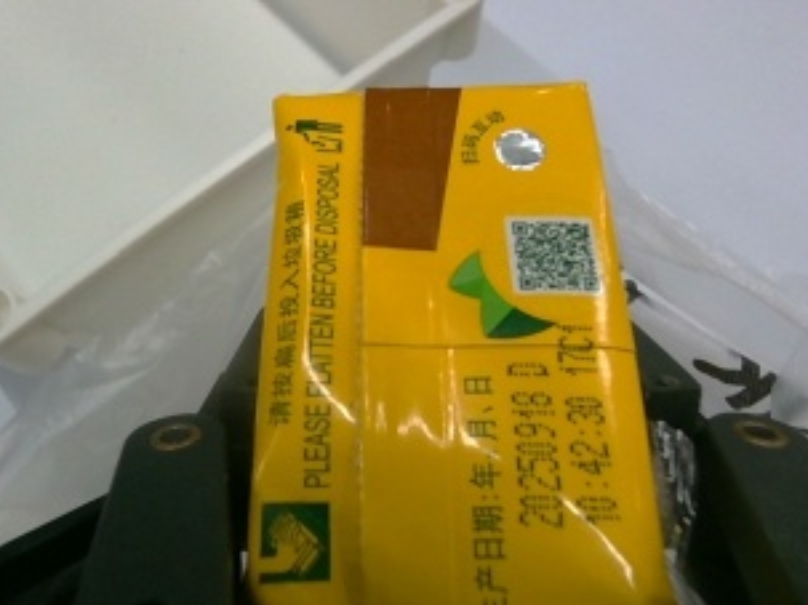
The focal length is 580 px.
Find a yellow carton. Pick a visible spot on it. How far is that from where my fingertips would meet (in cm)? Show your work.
Where the fingertips would meet: pixel (447, 353), depth ≈ 11.2 cm
Yellow carton: pixel (454, 507), depth ≈ 6.6 cm
Forward = object depth - fingertip depth = 6.6 - 11.2 = -4.6 cm
Right of the fingertips ≈ -0.3 cm
Down from the fingertips ≈ 1.5 cm
Distance = √(forward² + right² + down²) = √((-4.6)² + (-0.3)² + 1.5²) = 4.8 cm
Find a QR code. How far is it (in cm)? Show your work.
Pixel: (550, 241)
Edge pixels: (510, 255), (593, 255)
Size in the image = 593 - 510 = 83 px
Real size ≈ 1.1 cm
Distance = focal length · real size / size in the image = 580 · 1.1 / 83 = 7.7 cm
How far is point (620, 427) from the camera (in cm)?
6.8
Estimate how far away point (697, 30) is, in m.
0.279
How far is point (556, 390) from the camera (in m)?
0.070
